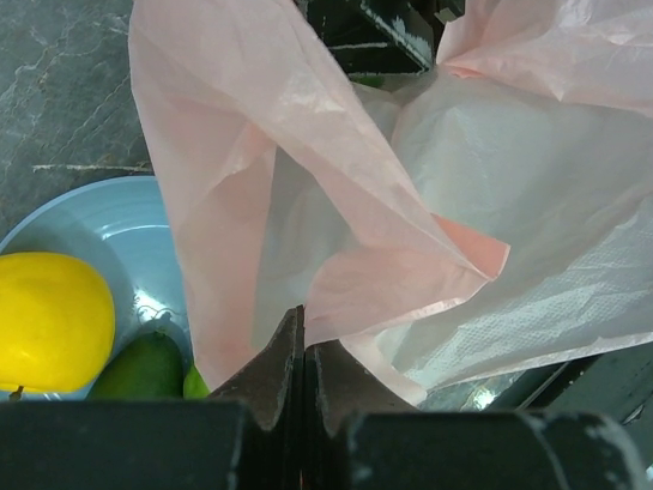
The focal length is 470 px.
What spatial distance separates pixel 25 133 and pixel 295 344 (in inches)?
9.91

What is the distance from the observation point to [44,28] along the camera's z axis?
27.1 centimetres

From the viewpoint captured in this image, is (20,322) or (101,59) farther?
(101,59)

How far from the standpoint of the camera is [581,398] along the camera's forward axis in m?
0.385

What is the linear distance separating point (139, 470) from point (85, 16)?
317 mm

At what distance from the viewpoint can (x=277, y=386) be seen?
84 millimetres

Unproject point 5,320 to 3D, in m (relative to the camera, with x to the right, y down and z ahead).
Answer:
(-0.146, 0.034, 0.207)

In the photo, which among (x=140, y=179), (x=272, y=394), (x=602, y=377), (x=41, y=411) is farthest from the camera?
(x=602, y=377)

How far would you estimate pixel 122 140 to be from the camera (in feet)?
0.937

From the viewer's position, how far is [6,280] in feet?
0.704

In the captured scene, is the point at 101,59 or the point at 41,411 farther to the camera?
the point at 101,59

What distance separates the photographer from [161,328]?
289 mm

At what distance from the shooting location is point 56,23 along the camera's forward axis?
27.3cm

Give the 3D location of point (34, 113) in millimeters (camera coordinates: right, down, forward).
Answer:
(-173, -78, 272)

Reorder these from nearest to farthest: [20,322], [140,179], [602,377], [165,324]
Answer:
[20,322] → [140,179] → [165,324] → [602,377]

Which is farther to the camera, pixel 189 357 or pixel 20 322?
pixel 189 357

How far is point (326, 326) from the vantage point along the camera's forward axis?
0.396 feet

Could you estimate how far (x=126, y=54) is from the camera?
0.283 metres

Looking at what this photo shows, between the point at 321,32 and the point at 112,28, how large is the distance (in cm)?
15.1

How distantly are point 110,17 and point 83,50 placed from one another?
2.6cm

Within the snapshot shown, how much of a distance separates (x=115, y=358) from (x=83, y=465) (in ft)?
0.844

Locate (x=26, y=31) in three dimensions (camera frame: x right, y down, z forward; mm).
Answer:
(-174, -124, 269)

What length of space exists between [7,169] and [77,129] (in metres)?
0.046
